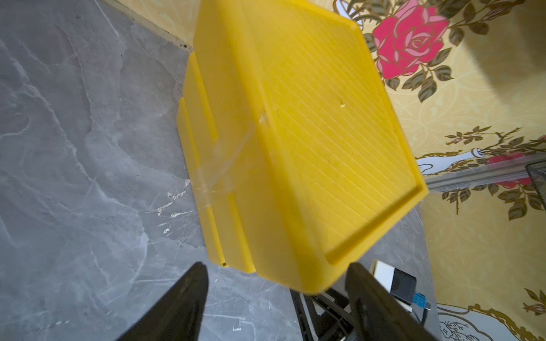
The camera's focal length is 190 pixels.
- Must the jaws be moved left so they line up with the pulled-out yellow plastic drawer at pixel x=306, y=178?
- no
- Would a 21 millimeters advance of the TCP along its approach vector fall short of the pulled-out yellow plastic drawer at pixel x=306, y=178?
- yes
